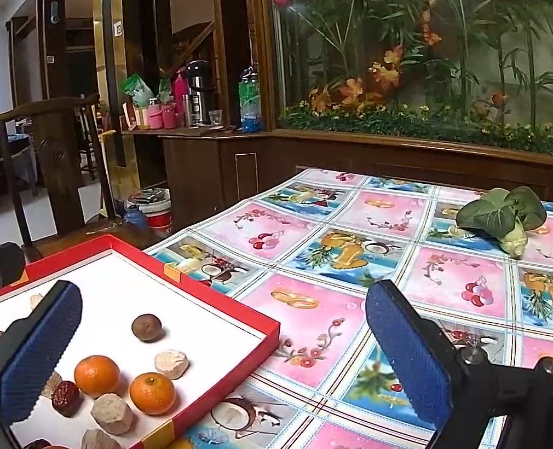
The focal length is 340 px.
<question>Please report the distance between the lens and the point at (326, 129).
a) 141.1 cm
b) 88.5 cm</question>
<answer>a</answer>
<question>How far from the camera would you say the point at (456, 46) is?
a) 102.8 cm
b) 25.4 cm
c) 51.1 cm
d) 206.8 cm</question>
<answer>a</answer>
<question>At what distance from the camera does the leafy green vegetable seen at (503, 213) appear?
a) 38.6 cm
b) 24.0 cm</question>
<answer>a</answer>
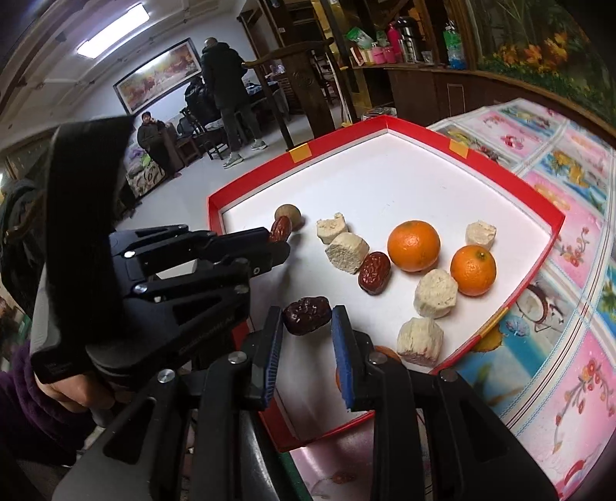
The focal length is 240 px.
<question>Please report the distance between the lens and the darker date seen at (307, 315).
a) 2.8 cm
b) 11.6 cm
c) 5.7 cm
d) 1.4 cm</question>
<answer>b</answer>
<question>How far from the camera would you say the point at (404, 242) is?
a) 13.2 cm
b) 7.5 cm</question>
<answer>a</answer>
<question>At what distance from the camera does the point at (410, 201) appear?
a) 32.4 cm
b) 18.9 cm
c) 55.7 cm
d) 11.0 cm</question>
<answer>b</answer>
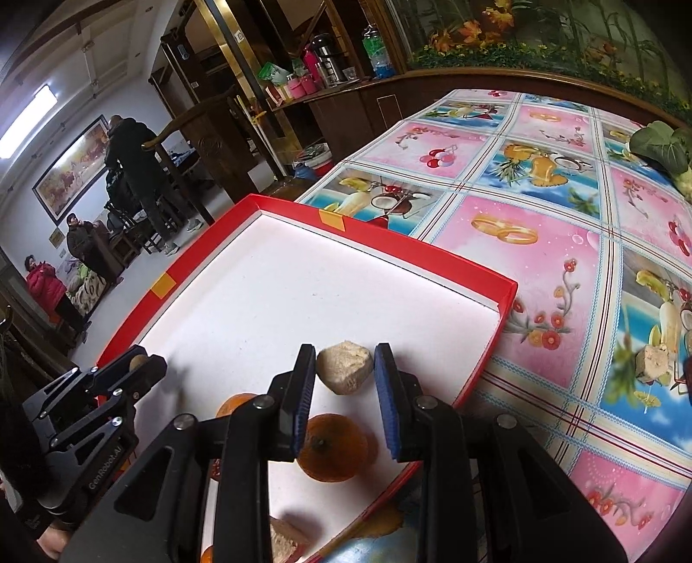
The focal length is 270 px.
<question>Please report the distance between the lens and the point at (150, 218).
a) 452.6 cm
b) 216.2 cm</question>
<answer>b</answer>
<question>How far from the camera would you say the beige lumpy chunk seen at (344, 367) is?
a) 23.0 cm
b) 11.5 cm
c) 46.0 cm
d) 5.7 cm</question>
<answer>b</answer>
<question>At what distance from the camera does the table seen at (562, 242) appear?
a) 13.7 cm
b) 6.3 cm
c) 29.9 cm
d) 2.9 cm</question>
<answer>a</answer>
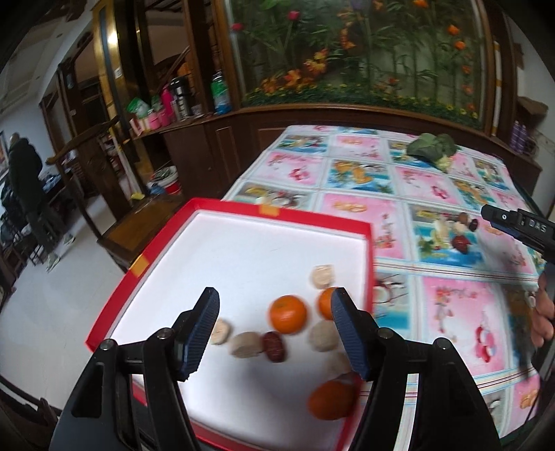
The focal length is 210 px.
<question>Please report the distance between the lens and the bench seen at (136, 222).
a) 84.2 cm
b) 282.6 cm
c) 154.2 cm</question>
<answer>a</answer>
<question>How far from the camera would you say the red tray seen at (368, 243) is?
a) 23.0 cm
b) 10.8 cm</question>
<answer>a</answer>
<question>At what distance from the camera does the point at (236, 398) appear?
a) 13.5 cm
b) 9.5 cm</question>
<answer>a</answer>
